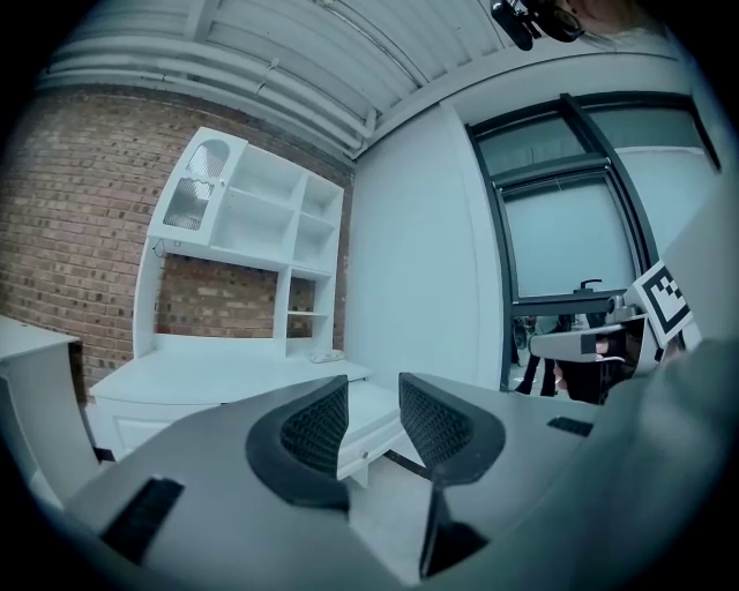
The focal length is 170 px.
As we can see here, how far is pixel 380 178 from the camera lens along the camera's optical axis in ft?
4.45

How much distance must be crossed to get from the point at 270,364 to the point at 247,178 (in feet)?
3.71

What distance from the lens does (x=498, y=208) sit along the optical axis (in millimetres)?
912

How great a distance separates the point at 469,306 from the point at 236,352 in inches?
46.99

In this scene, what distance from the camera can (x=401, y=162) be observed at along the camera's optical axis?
47.49 inches

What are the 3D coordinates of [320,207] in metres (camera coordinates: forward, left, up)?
(1.255, 0.403, 0.676)

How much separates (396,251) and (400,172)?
26.55 inches

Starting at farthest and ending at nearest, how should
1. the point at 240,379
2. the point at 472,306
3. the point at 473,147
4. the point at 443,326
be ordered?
the point at 473,147 → the point at 443,326 → the point at 472,306 → the point at 240,379

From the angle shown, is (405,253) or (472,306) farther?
(405,253)

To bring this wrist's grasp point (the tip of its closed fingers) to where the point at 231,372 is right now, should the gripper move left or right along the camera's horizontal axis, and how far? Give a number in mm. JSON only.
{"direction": "left", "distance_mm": 545}

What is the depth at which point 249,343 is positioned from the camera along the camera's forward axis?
85.0 centimetres

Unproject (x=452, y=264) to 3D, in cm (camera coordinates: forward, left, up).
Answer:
(86.8, -42.4, 15.1)

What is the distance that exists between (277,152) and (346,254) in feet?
3.39

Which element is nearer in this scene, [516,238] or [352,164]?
[516,238]

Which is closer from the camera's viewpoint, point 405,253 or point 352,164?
point 405,253

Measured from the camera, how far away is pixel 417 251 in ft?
3.37

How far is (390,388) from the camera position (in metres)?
1.03

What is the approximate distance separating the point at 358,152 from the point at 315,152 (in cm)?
40.2

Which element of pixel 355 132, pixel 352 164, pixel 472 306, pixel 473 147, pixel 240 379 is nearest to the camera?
pixel 240 379

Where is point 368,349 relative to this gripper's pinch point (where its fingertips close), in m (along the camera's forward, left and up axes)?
(1.097, 0.029, -0.346)

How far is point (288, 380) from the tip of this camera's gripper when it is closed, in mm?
614

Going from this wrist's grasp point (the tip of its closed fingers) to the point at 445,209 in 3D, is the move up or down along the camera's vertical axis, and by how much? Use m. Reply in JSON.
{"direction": "up", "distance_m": 0.546}

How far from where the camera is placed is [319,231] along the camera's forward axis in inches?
44.70

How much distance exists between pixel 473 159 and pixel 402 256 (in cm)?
74.7

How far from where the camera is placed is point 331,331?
101.7cm

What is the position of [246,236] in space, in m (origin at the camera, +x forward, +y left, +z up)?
(0.878, 0.745, 0.341)

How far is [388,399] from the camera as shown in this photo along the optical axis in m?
0.63
